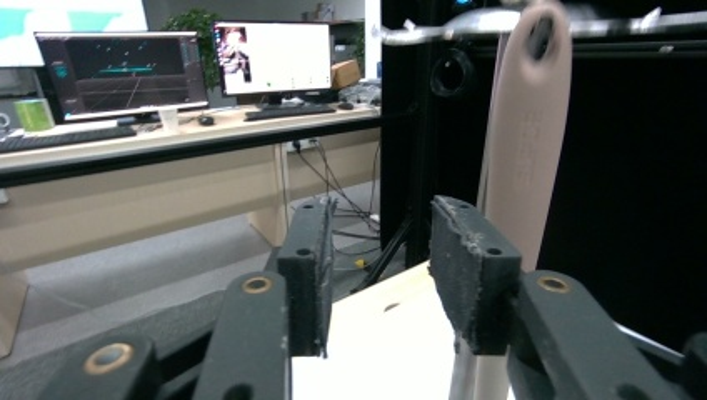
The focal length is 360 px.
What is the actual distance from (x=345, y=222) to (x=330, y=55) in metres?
0.969

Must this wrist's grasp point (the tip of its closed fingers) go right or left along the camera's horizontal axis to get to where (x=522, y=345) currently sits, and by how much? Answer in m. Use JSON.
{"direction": "right", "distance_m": 0.023}

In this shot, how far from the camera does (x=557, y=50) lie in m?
0.114

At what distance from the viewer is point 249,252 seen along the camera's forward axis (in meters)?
1.977

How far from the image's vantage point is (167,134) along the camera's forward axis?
1405 millimetres

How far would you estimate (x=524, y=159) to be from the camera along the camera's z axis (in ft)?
0.407

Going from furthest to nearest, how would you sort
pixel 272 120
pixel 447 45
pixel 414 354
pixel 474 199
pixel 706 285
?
pixel 272 120
pixel 474 199
pixel 447 45
pixel 706 285
pixel 414 354

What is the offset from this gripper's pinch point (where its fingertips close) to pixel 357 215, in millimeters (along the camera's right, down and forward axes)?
(20, 90, 2192)

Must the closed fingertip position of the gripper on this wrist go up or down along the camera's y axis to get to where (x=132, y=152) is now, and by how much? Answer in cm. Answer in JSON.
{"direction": "up", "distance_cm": 13.4}

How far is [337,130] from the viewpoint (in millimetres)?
1275

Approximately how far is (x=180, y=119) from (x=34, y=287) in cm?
108.9

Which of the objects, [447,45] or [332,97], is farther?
[332,97]

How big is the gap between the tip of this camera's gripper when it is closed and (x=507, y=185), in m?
0.050

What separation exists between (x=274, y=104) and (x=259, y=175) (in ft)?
1.683

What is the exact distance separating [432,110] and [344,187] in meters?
0.678

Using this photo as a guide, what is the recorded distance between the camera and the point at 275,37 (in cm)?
179.1

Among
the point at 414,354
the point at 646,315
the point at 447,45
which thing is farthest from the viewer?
the point at 447,45

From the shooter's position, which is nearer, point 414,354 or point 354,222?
point 414,354

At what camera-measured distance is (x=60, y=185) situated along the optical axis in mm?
1300

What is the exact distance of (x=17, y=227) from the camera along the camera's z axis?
1.272 meters

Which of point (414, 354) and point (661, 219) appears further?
point (661, 219)

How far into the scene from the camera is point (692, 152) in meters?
0.900

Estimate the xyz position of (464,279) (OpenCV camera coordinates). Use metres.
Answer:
(0.026, 0.018, 0.083)

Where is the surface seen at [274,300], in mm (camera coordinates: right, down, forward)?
(-14, 18, 65)

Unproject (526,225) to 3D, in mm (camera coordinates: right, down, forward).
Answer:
(55, 8, 115)

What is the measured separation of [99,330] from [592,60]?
1995 mm

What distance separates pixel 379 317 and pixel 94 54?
5.425 ft
